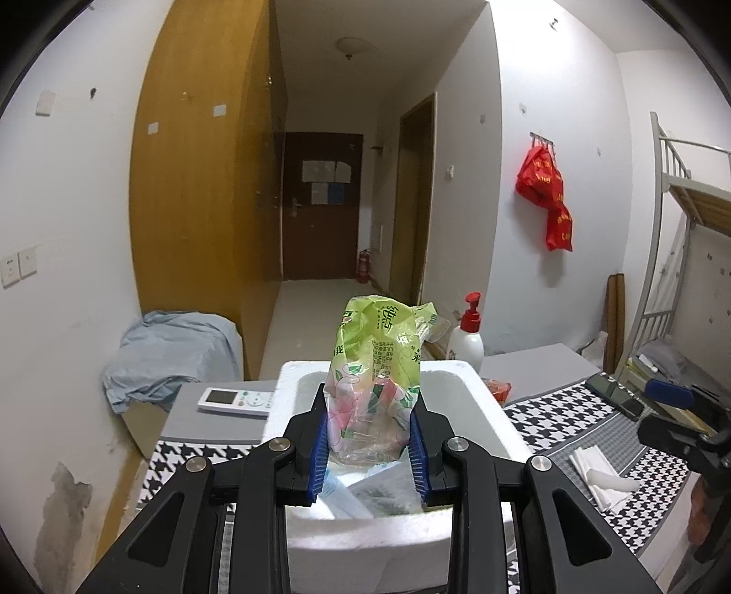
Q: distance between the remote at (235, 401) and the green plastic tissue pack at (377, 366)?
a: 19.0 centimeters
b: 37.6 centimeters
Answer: b
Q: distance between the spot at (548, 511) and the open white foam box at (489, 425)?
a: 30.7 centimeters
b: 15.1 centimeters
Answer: b
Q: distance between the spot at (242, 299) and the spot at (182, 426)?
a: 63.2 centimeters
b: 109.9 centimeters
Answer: b
